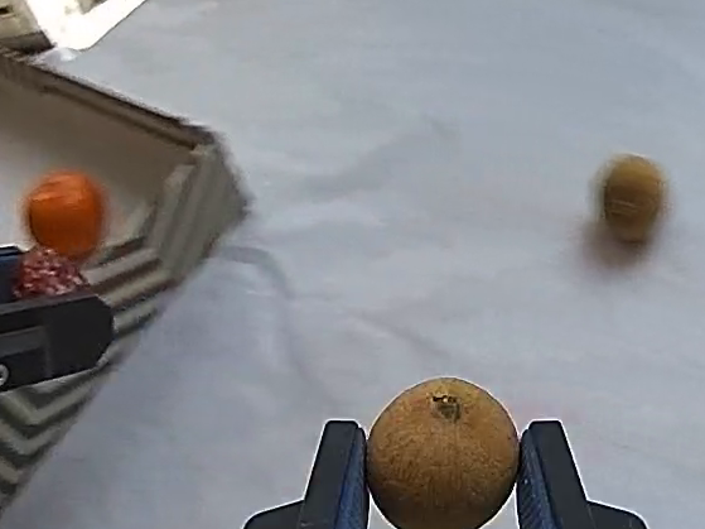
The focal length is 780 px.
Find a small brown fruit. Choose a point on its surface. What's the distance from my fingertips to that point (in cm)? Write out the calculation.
Where the fingertips would meet: at (432, 463), depth: about 12.9 cm
Small brown fruit: at (627, 188), depth: about 22.4 cm
Forward = object depth - fingertip depth = 22.4 - 12.9 = 9.5 cm
Right of the fingertips: about 5.8 cm
Down from the fingertips: about -5.4 cm
Distance = sqrt(forward^2 + right^2 + down^2) = sqrt(9.5^2 + 5.8^2 + (-5.4)^2) = 12.4 cm
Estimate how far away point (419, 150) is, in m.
0.276
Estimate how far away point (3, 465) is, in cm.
21.3
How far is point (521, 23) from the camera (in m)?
0.310
